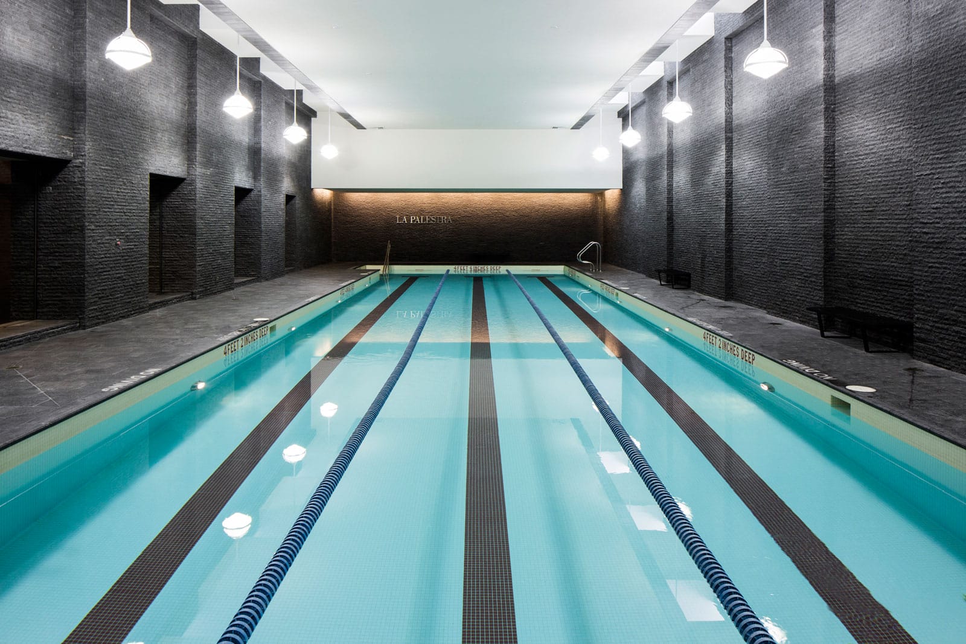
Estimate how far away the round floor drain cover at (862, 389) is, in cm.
442.2
